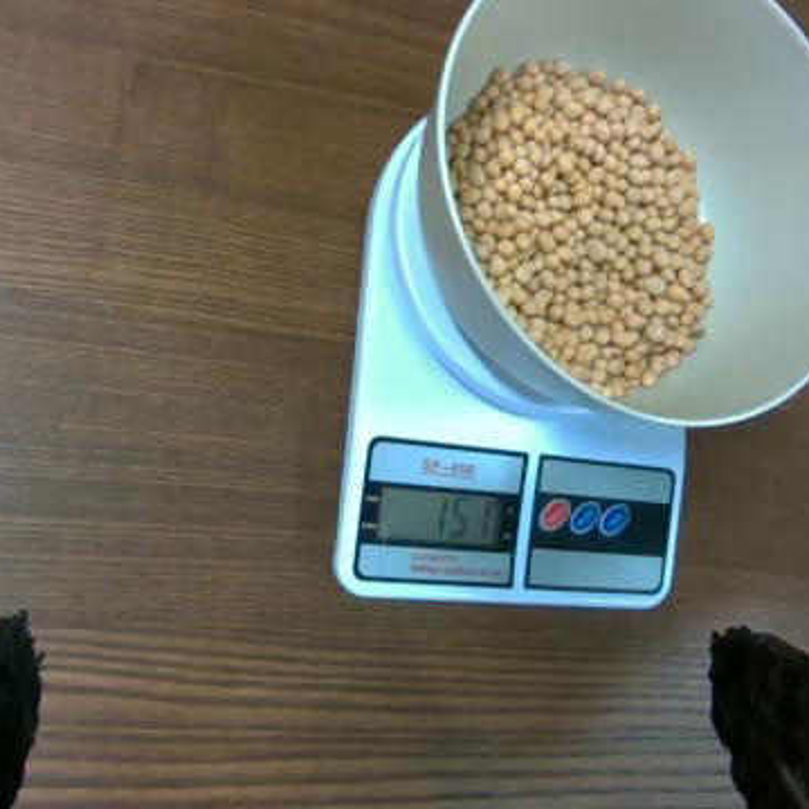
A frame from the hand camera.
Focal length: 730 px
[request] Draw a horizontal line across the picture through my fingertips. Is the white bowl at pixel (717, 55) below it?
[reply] No.
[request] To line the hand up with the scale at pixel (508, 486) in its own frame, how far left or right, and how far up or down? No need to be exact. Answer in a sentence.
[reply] In the end effector's frame, pointing the fingers straight at the scale at pixel (508, 486) calls for a shift of 5cm right and 9cm down.
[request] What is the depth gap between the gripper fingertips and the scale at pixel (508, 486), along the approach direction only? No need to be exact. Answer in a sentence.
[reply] The remaining forward travel before the fingers are even with the scale at pixel (508, 486) is 18cm.
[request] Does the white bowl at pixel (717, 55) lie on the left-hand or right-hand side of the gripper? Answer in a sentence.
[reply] Measured against the claw, the white bowl at pixel (717, 55) lies right.
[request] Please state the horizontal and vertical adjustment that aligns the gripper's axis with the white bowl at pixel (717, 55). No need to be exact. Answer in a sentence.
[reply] In the tool frame, pointing the fingers straight at the white bowl at pixel (717, 55) calls for a shift of 12cm right and 7cm up.
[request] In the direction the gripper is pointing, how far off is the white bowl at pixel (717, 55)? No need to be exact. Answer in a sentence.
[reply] For the fingertips to be even with the white bowl at pixel (717, 55), the arm must advance 24cm.
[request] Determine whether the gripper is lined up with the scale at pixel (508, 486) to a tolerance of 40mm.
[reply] no
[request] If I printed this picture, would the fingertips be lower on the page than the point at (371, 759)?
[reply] No.
